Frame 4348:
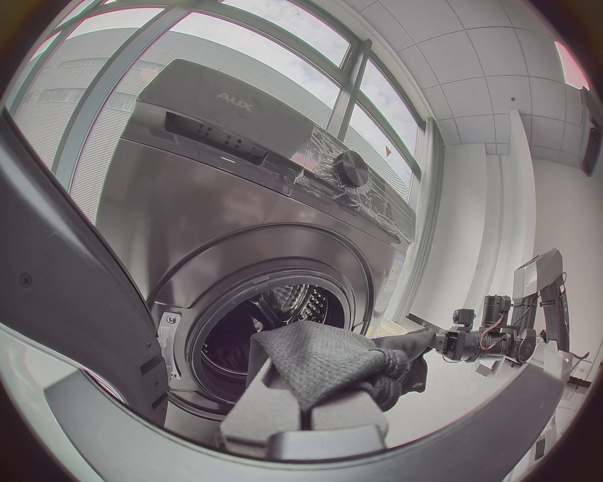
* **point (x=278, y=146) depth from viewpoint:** 17 centimeters
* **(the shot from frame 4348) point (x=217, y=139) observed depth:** 15 centimeters
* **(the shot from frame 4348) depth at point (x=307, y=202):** 22 centimeters
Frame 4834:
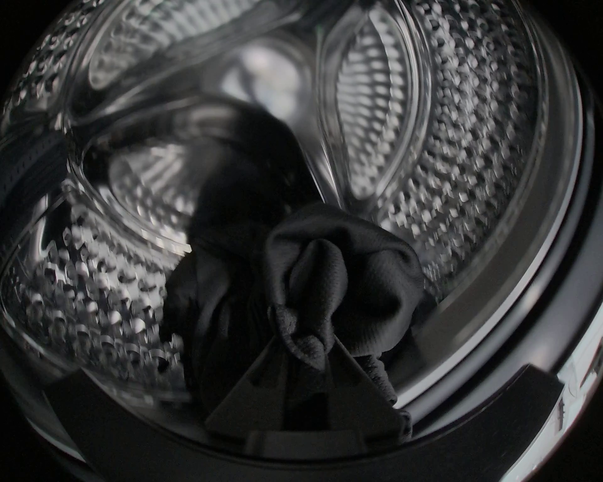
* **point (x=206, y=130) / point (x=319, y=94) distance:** 12 centimeters
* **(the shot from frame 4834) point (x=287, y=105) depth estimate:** 13 centimeters
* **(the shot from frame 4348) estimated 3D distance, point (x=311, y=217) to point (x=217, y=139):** 15 centimeters
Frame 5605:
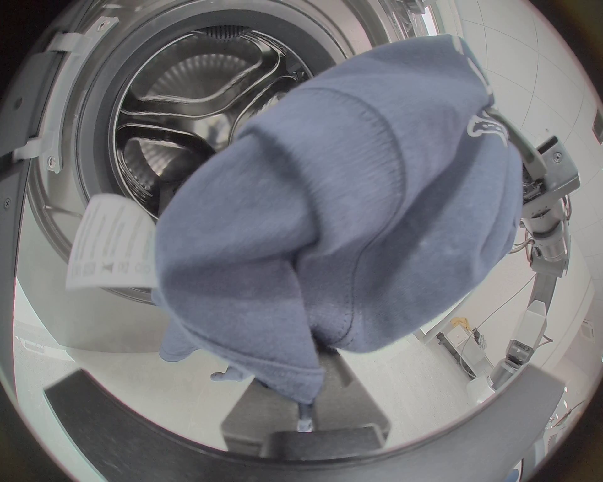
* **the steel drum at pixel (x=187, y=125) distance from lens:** 26 centimeters
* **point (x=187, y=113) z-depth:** 25 centimeters
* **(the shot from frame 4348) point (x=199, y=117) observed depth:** 12 centimeters
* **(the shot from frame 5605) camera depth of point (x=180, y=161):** 30 centimeters
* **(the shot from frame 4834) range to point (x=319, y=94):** 13 centimeters
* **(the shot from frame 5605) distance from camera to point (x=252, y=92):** 29 centimeters
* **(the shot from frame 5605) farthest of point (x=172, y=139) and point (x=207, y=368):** point (x=207, y=368)
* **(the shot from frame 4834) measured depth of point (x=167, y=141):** 12 centimeters
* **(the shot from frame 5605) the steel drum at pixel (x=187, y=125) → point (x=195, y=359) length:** 56 centimeters
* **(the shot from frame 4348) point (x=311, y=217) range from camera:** 23 centimeters
